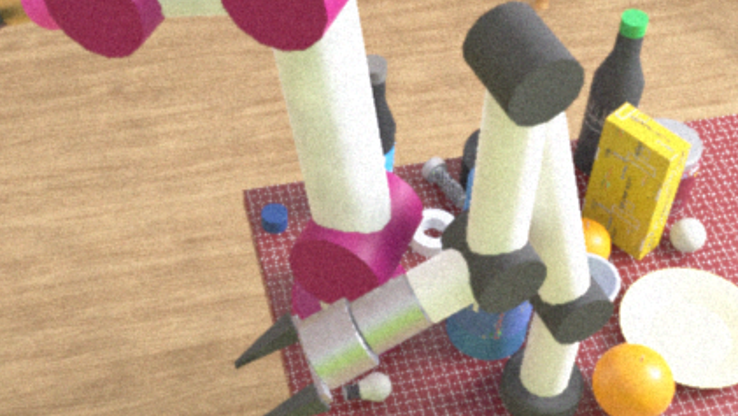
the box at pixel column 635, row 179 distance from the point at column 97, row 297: 116cm.
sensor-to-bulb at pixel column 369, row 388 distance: 130cm.
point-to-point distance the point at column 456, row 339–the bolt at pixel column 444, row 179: 23cm.
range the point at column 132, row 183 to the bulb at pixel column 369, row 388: 122cm.
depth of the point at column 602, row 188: 144cm.
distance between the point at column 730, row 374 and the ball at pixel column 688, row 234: 18cm.
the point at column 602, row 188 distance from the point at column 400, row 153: 107cm.
